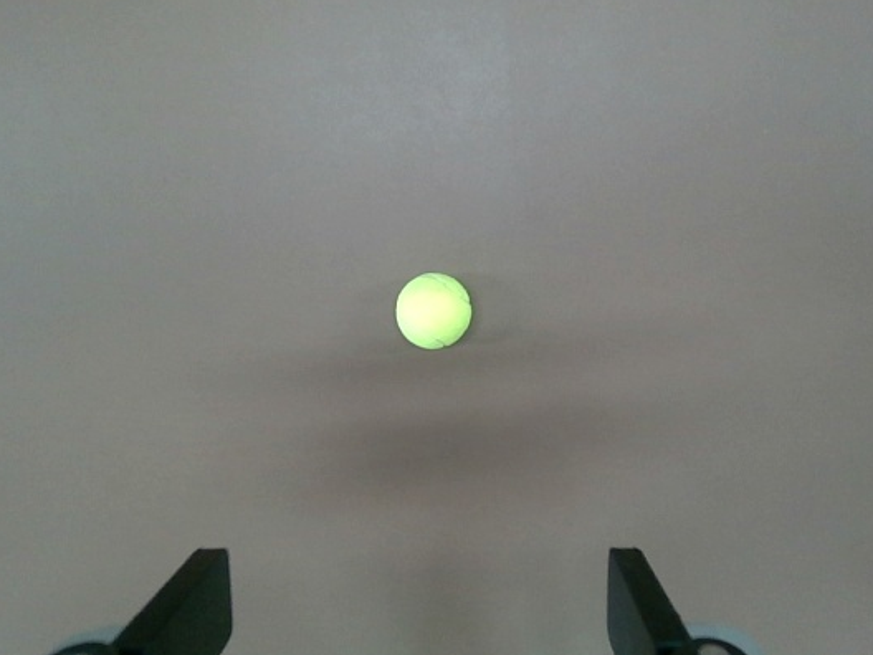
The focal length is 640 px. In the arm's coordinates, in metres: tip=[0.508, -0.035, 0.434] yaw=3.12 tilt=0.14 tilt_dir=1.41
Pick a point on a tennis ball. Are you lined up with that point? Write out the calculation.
Tennis ball: at (432, 313)
Going straight down, the gripper lands at: (458, 284)
Offset right in the image ≈ -0.023 m
Offset up in the image ≈ -0.019 m
Image right, in the arm's axes = (cos(yaw), sin(yaw)) = (cos(3.12), sin(3.12)) = (-1.000, 0.022)
Image up, in the arm's axes = (-sin(yaw), cos(yaw)) = (-0.022, -1.000)
Move = offset right × image right + offset up × image up = -0.023 × (-1.000, 0.022) + (-0.019) × (-0.022, -1.000) = (0.023, 0.018) m
Target = tip + move = (0.508, -0.035) + (0.023, 0.018) = (0.531, -0.017) m
Distance to move = √(0.023² + 0.018²) = 0.029 m
Lined up (within 0.02 m)? 0.029 ≥ 0.02, so no
